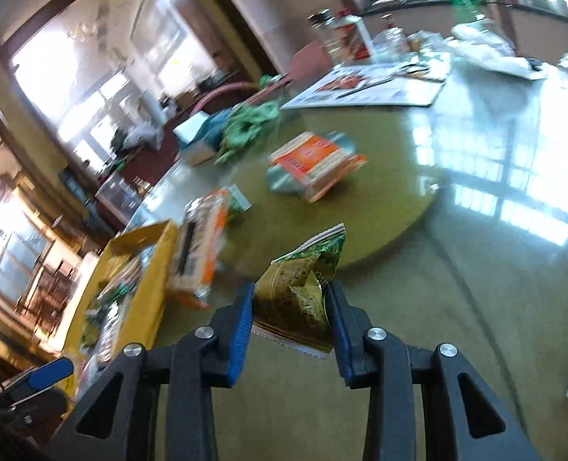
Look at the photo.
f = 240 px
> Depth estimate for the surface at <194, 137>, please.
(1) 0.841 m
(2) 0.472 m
2
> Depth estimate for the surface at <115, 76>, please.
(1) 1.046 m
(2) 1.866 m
1
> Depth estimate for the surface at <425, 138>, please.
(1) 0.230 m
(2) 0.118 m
1
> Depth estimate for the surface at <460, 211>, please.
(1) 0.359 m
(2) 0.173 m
2
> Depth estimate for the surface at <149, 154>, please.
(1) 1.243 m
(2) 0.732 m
1
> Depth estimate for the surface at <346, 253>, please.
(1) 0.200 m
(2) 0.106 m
1
